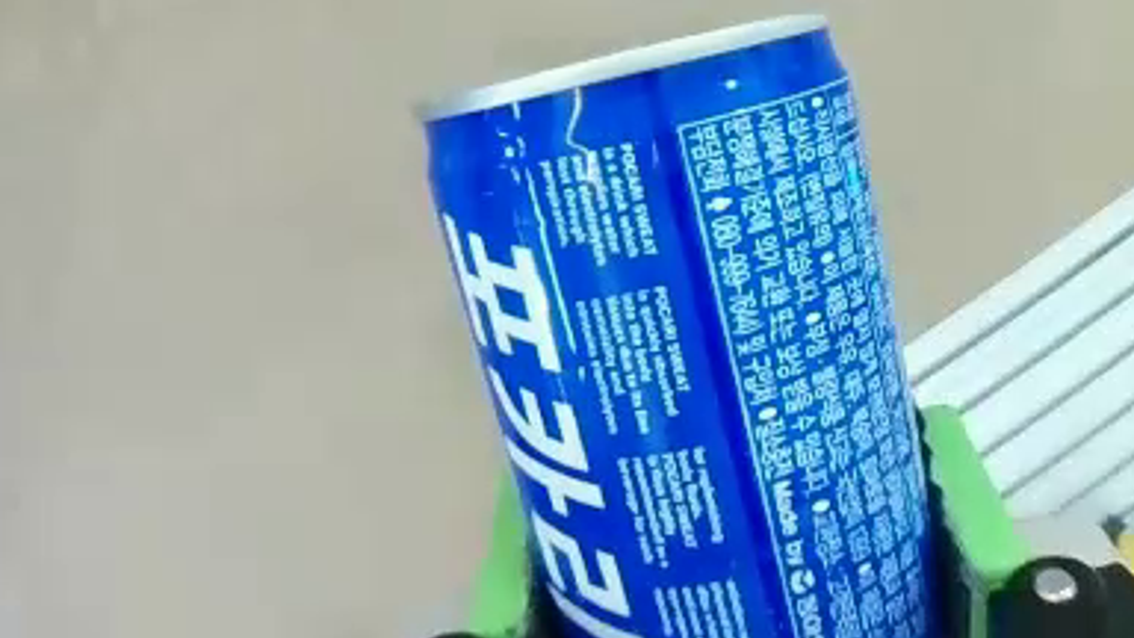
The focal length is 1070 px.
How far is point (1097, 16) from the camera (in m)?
0.408
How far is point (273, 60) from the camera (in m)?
0.377
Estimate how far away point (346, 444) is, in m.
0.397
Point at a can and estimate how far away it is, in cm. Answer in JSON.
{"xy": [660, 223], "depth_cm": 10.8}
